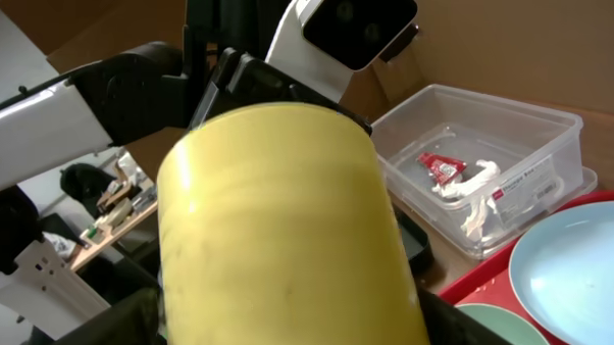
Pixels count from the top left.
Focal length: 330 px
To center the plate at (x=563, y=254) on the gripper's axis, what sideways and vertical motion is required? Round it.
31 cm to the right; 15 cm down
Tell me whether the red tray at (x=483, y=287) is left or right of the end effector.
Right
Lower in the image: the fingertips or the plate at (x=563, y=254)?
The fingertips
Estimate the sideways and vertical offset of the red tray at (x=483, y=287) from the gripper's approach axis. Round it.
24 cm to the right; 21 cm down
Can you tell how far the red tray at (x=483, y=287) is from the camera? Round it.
39 cm
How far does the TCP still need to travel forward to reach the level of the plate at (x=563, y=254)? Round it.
23 cm
